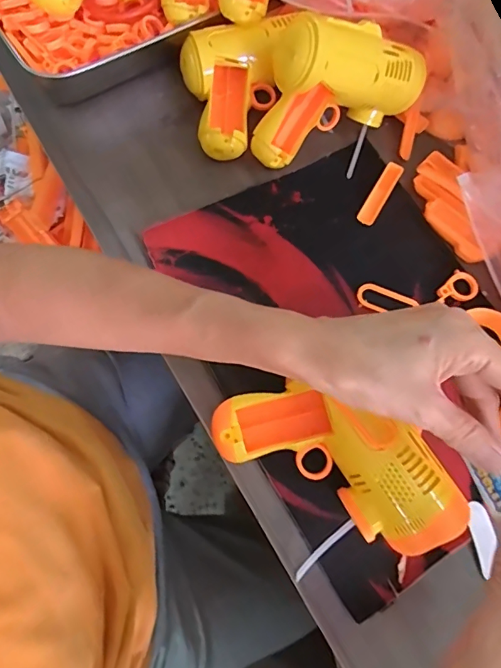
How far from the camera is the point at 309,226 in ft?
1.310

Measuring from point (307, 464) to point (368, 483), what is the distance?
0.041 meters

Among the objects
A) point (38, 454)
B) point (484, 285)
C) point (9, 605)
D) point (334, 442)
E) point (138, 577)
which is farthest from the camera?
point (484, 285)

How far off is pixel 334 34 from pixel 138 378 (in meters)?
0.374

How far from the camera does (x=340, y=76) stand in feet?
1.138

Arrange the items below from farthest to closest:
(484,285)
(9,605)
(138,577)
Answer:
(484,285) > (138,577) > (9,605)

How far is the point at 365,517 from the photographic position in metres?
0.324

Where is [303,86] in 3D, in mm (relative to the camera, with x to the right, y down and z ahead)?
(42, -194, 343)

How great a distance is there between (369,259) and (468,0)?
8.74 inches

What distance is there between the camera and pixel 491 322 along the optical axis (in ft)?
1.272

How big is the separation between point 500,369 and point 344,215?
8.21 inches

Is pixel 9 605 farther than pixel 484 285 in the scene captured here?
No

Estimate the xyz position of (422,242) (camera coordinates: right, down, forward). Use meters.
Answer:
(0.148, -0.082, 0.404)

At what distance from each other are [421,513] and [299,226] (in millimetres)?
230

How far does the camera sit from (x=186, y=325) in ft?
0.820

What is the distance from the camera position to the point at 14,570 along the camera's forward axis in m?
0.224

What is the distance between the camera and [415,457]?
12.20 inches

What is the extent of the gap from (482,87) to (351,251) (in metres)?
0.165

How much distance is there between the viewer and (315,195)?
40.4 centimetres

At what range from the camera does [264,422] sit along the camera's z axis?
0.343m

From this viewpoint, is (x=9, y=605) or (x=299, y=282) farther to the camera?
(x=299, y=282)

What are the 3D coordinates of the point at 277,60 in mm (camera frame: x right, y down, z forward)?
(22, -226, 357)

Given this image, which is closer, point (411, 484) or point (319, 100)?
point (411, 484)
